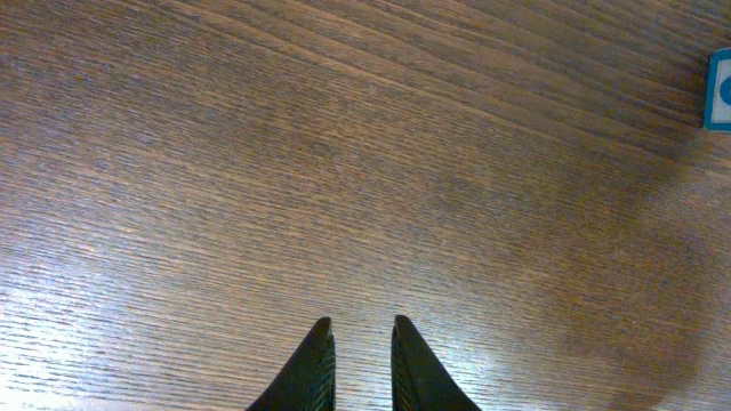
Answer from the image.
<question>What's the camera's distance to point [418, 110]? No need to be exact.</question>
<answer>The distance from the camera to point [418, 110] is 0.13 metres.</answer>
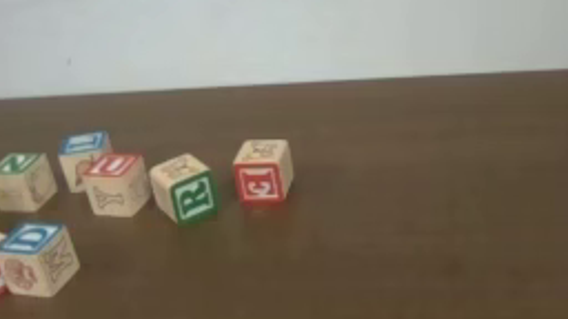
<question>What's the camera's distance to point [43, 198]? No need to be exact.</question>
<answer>The distance from the camera to point [43, 198] is 0.51 metres.</answer>
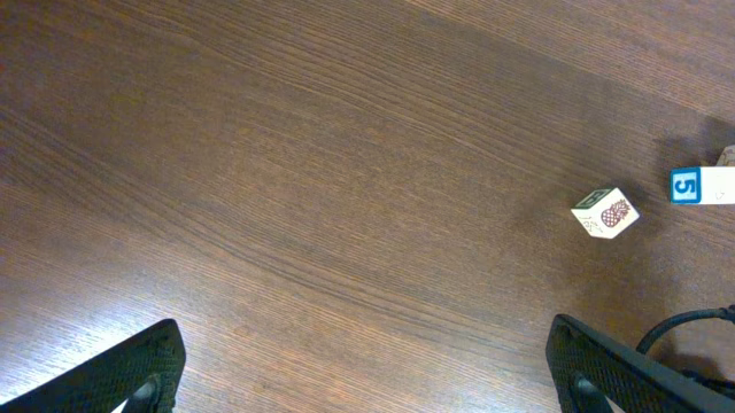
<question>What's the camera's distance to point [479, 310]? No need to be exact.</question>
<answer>The distance from the camera to point [479, 310] is 0.33 metres.</answer>
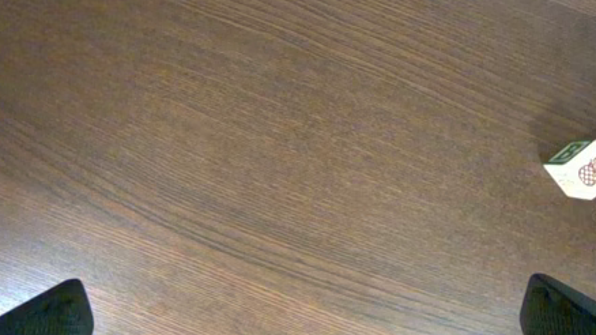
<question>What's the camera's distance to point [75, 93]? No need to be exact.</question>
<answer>The distance from the camera to point [75, 93] is 0.34 metres.</answer>
